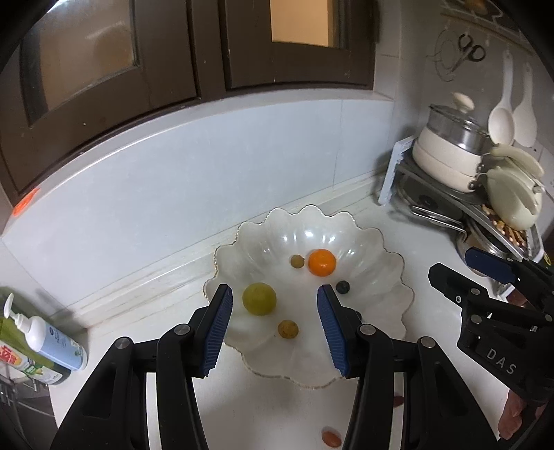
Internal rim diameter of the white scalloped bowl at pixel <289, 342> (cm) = 26.0
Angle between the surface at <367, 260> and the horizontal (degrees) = 46
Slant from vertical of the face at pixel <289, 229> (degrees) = 41
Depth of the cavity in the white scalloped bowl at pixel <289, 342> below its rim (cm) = 5.9
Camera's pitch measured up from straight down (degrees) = 46
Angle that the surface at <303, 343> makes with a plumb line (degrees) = 84
